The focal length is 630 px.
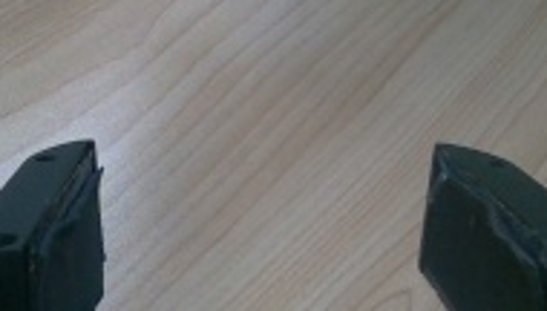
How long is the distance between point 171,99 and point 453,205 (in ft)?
0.41

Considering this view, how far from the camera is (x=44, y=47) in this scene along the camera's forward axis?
0.20 meters

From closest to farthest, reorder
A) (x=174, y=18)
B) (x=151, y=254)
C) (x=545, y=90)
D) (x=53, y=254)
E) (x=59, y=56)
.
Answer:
(x=53, y=254)
(x=151, y=254)
(x=59, y=56)
(x=174, y=18)
(x=545, y=90)

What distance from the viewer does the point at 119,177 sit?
0.19 metres

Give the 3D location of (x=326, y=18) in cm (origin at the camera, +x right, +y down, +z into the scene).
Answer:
(2.0, -5.3, 25.0)

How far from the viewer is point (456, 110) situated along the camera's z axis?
0.821 feet

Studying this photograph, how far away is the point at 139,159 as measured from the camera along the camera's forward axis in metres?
0.19

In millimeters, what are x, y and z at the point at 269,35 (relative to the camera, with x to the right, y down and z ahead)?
(-2, -44, 236)

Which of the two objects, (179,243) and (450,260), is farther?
(179,243)

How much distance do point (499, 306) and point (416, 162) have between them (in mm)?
143

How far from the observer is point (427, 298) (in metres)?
0.20

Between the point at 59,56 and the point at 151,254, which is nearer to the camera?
the point at 151,254

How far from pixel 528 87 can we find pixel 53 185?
23.0cm

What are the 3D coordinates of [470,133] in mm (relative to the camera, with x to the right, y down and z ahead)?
(75, -8, 247)

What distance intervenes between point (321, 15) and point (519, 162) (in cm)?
9.5

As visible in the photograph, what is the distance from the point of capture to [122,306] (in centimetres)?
17.0

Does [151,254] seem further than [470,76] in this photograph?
No

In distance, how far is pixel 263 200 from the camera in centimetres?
20.2

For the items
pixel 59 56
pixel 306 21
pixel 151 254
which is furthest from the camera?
pixel 306 21

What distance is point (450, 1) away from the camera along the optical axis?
280 millimetres

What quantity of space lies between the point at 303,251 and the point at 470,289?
4.05 inches

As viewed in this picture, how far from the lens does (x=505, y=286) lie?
0.291 ft

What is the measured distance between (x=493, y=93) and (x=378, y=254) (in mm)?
96
